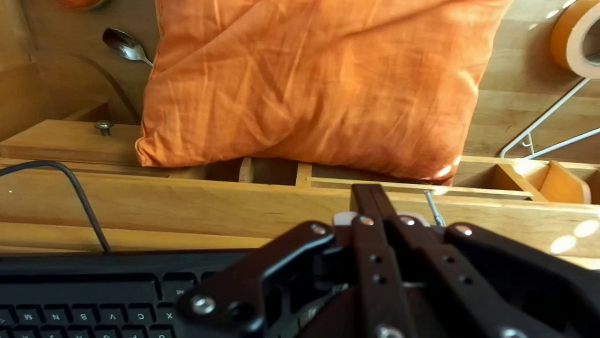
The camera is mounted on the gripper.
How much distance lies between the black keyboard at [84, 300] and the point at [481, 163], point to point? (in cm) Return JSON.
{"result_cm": 47.0}
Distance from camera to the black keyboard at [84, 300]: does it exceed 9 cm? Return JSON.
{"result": true}
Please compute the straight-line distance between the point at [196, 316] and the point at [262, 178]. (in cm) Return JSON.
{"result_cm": 38.0}
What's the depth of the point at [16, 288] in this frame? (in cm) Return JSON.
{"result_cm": 21.1}
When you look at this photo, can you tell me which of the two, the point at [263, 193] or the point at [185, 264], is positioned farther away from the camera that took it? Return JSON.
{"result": "point at [263, 193]"}
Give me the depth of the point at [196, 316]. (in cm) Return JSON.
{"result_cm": 8.2}
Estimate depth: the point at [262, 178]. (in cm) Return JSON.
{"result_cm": 46.0}
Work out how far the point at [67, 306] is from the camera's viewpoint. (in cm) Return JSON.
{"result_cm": 22.0}
